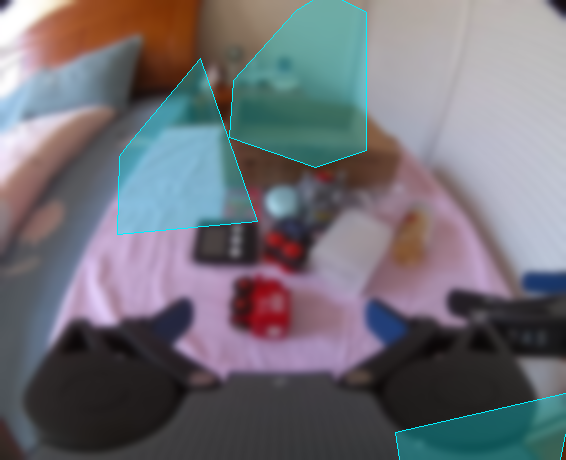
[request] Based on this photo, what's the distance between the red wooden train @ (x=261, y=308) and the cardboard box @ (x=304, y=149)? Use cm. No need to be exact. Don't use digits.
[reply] Twenty-one centimetres
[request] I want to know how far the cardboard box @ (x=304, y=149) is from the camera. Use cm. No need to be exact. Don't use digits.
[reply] Thirty-two centimetres
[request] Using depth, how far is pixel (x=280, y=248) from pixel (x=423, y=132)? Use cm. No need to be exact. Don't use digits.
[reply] Seventy-nine centimetres
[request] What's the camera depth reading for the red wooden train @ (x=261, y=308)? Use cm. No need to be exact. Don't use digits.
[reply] Twenty-one centimetres
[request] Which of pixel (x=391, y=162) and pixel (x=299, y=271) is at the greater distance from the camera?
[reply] Pixel (x=391, y=162)
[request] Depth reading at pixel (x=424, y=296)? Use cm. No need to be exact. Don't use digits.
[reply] Twenty-six centimetres
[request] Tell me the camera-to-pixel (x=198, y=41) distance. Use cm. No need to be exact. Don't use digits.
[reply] One hundred centimetres
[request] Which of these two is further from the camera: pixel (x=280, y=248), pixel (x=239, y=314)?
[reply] Pixel (x=280, y=248)
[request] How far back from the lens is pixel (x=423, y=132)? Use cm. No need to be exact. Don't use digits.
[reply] Seventy-five centimetres
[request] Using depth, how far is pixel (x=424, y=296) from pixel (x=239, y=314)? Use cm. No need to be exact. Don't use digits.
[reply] Twenty centimetres
